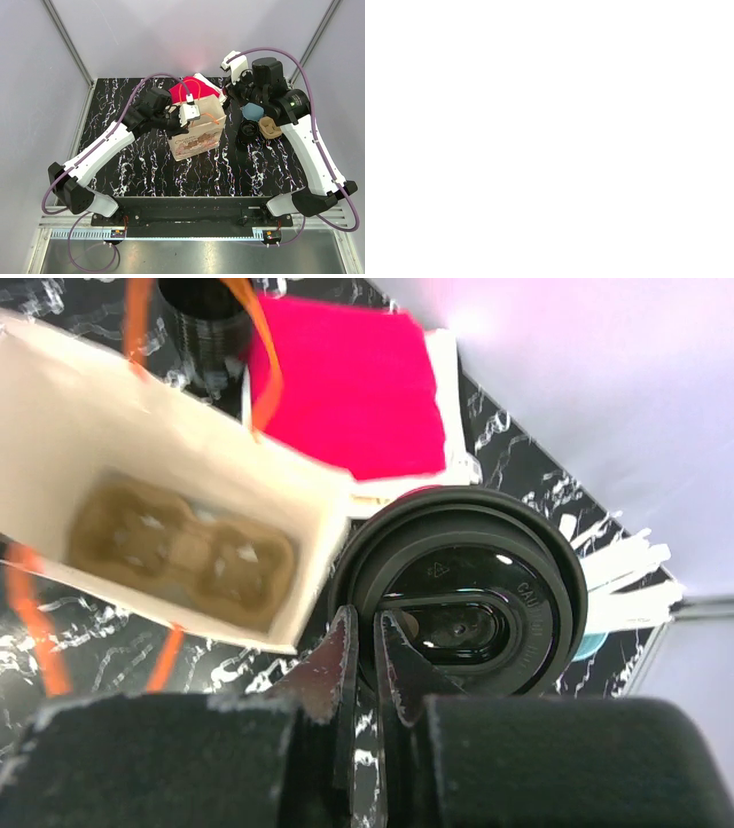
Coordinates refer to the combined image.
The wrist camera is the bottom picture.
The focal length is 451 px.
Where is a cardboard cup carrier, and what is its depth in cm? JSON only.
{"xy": [185, 547], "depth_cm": 45.7}
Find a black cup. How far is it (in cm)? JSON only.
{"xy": [207, 306], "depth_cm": 46.6}
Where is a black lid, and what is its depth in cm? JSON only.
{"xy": [471, 605], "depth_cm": 14.5}
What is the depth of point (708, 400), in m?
0.48
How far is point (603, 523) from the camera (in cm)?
67.5
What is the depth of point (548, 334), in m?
0.53
